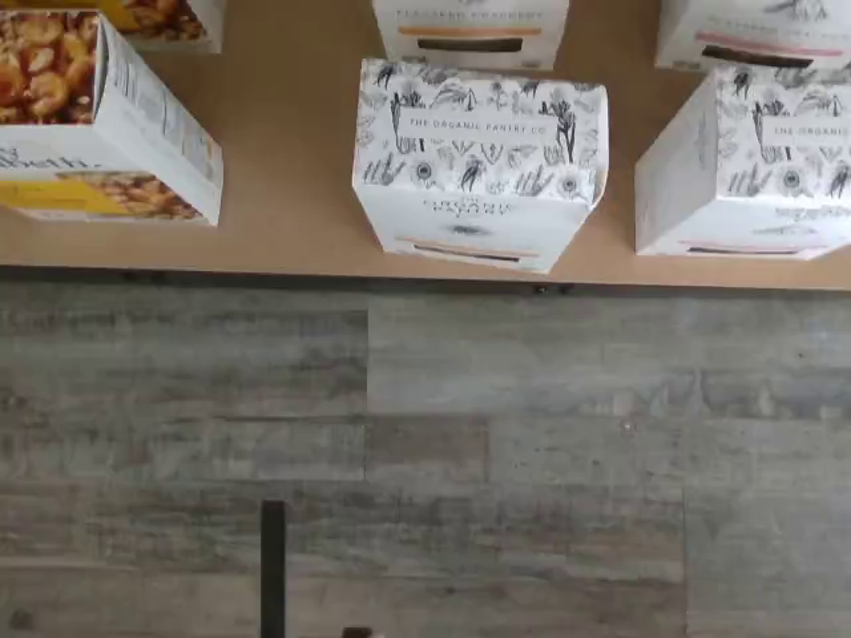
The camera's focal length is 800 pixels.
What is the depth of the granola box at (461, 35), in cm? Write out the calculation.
Actual size: about 11.6 cm
Opposite edges: (383, 35), (561, 35)
Size in the image = 561 - 383 = 178 px
Distance from the camera = focal length * actual size / size in the image = 800 * 11.6 / 178 = 52.1 cm
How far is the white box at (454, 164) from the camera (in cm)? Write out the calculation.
Actual size: about 12.1 cm
Opposite edges: (356, 153), (604, 183)
Size in the image = sqrt((604 - 356)^2 + (183 - 153)^2) = 250 px
Distance from the camera = focal length * actual size / size in the image = 800 * 12.1 / 250 = 38.7 cm
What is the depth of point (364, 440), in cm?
63.1
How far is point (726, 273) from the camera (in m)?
0.56
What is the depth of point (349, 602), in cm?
61.9
